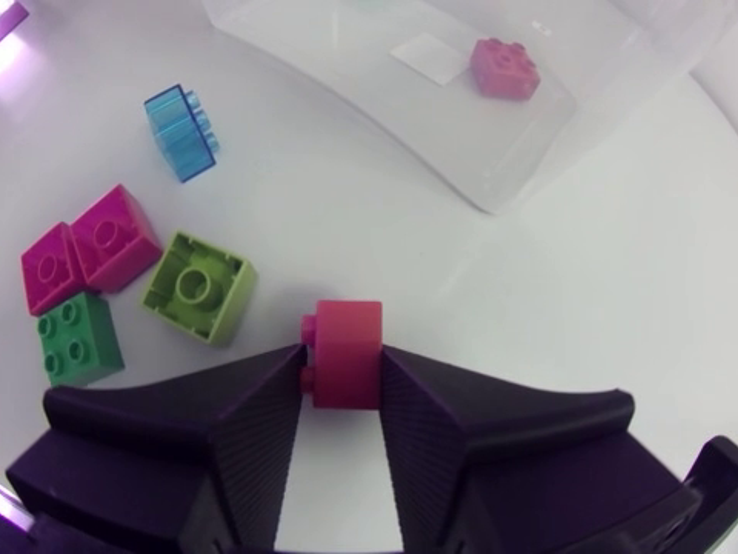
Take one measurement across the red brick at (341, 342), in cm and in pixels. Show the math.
Real size ≈ 3.2 cm
Edges: (341, 300), (341, 408)
Size in the image = 408 - 300 = 108 px
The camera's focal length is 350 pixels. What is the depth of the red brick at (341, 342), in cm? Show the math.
Depth = focal length · real size / size in the image = 350 · 3.2 / 108 = 10.4 cm
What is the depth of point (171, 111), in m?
0.127
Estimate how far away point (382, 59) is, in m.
0.180
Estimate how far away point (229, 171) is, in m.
0.152
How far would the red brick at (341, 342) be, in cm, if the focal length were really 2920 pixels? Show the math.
Depth = focal length · real size / size in the image = 2920 · 3.2 / 108 = 86.5 cm
